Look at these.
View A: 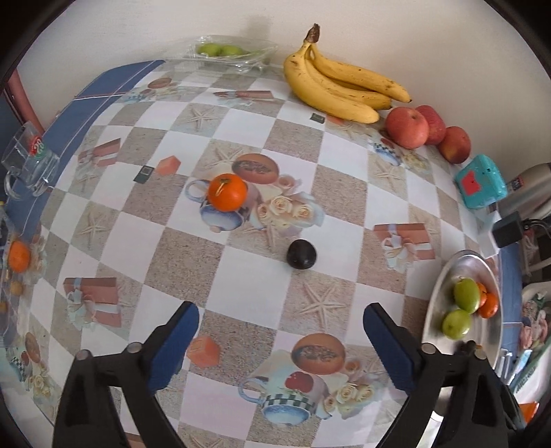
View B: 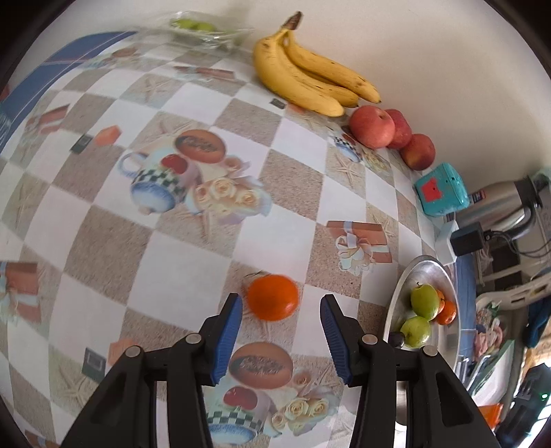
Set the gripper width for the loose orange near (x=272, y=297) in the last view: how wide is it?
Measured across, the loose orange near (x=272, y=297) in the last view comes to 3.7 cm.
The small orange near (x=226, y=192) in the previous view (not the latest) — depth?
The small orange near (x=226, y=192) in the previous view (not the latest) lies at roughly 17.7 cm from the camera.
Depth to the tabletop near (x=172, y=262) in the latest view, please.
From where the picture was taken, the tabletop near (x=172, y=262) in the latest view is about 14.1 cm away.
